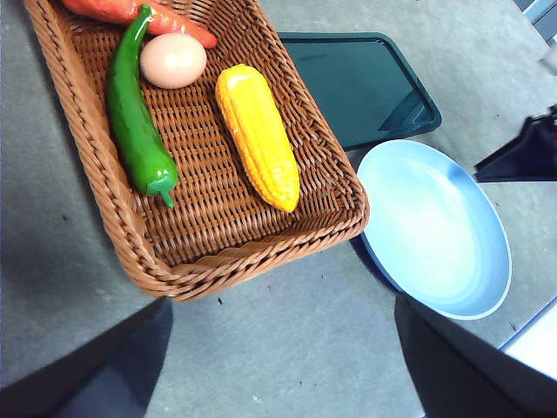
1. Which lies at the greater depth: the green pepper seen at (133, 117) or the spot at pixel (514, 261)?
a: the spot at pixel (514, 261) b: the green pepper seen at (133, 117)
a
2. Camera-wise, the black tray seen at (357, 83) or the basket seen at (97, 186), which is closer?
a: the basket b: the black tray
a
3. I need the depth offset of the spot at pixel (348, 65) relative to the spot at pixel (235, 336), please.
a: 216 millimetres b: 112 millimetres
a
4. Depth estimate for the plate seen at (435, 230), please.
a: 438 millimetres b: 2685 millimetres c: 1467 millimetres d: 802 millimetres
a
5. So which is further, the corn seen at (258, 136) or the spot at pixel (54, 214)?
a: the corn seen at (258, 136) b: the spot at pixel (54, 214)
a
